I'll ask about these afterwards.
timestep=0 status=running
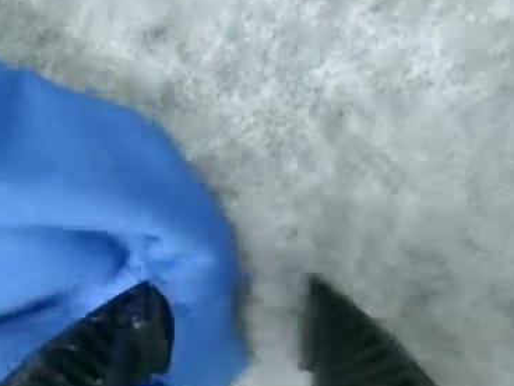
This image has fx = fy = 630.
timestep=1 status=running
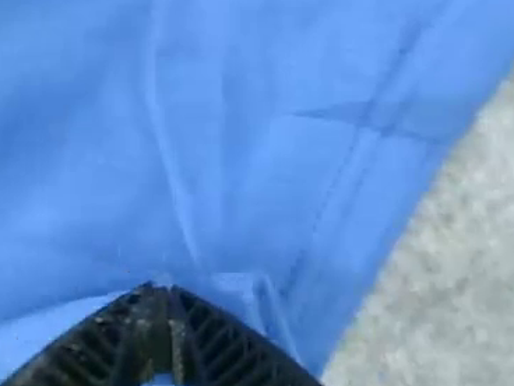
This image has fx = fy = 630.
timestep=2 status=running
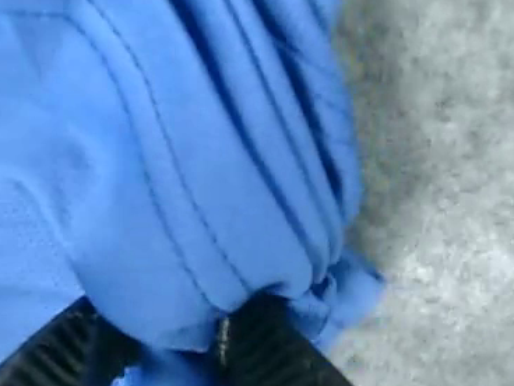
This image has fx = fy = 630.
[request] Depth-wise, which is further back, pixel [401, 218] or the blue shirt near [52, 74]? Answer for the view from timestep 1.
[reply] Pixel [401, 218]
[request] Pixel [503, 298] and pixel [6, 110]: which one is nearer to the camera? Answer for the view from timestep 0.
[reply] Pixel [6, 110]
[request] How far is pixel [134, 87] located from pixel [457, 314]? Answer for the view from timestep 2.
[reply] 8.7 centimeters
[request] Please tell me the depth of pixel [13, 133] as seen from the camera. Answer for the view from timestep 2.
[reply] 12.4 centimeters
